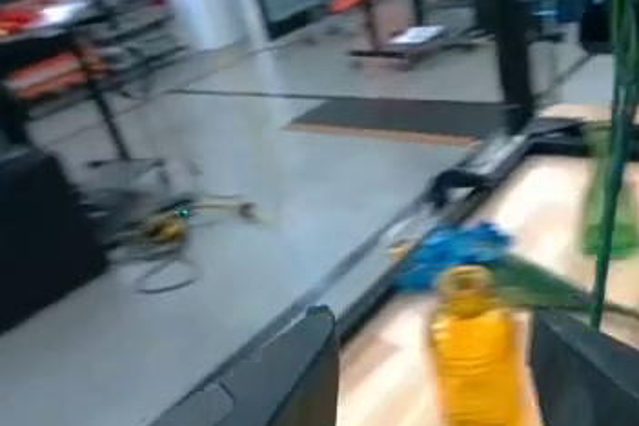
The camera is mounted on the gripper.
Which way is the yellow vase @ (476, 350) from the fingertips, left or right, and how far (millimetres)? 49 millimetres to the right
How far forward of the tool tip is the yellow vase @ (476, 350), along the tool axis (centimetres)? about 23.6 centimetres
